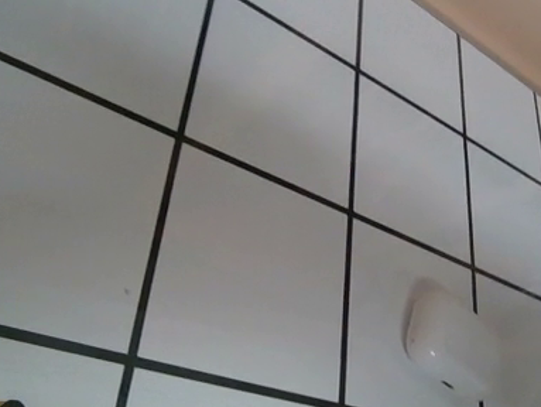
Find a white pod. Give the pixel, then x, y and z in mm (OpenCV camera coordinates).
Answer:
(447, 342), at (88, 70, 273)

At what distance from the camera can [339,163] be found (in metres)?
0.306

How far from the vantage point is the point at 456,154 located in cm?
37.4

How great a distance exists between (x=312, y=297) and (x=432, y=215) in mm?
114

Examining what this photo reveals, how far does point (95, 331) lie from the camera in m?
0.201

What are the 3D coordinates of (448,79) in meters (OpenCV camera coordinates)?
(0.129, -0.089, 0.402)

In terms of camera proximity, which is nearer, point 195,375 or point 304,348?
point 195,375

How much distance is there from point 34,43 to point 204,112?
76mm

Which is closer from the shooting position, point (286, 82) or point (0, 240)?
point (0, 240)

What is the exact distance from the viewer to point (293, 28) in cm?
32.4

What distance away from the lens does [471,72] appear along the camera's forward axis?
42.5 cm

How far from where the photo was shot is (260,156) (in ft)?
0.901

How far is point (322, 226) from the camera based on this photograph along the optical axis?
0.921ft

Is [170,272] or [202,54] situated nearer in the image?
[170,272]

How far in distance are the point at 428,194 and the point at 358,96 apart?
7.4 cm

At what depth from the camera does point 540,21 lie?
46.0cm

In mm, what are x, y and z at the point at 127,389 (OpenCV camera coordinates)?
(-51, 67, 199)

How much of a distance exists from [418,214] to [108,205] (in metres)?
0.185
